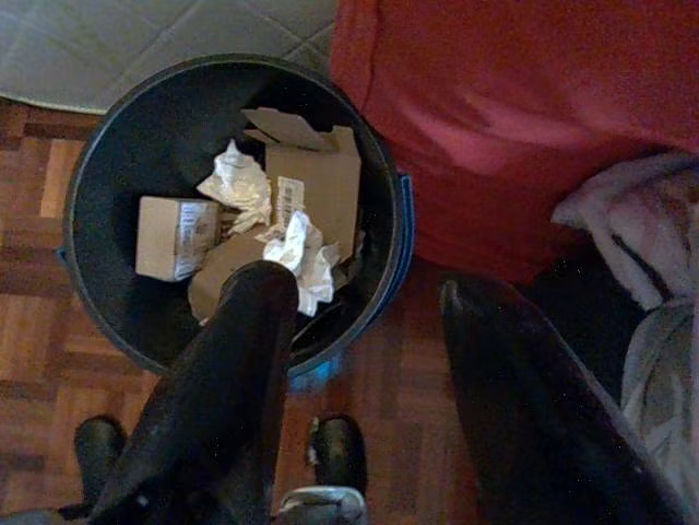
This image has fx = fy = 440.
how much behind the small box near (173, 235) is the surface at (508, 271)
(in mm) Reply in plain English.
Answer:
It's 127 mm deeper.
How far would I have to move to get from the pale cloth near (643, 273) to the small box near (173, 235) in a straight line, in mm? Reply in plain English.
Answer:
They're about 440 mm apart.
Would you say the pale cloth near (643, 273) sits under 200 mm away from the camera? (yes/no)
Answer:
No
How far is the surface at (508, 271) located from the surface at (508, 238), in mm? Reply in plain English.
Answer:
They're about 86 mm apart.
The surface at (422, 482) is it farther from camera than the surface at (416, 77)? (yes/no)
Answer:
Yes
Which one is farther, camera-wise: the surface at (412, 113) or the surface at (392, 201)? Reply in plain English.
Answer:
The surface at (392, 201), by depth.
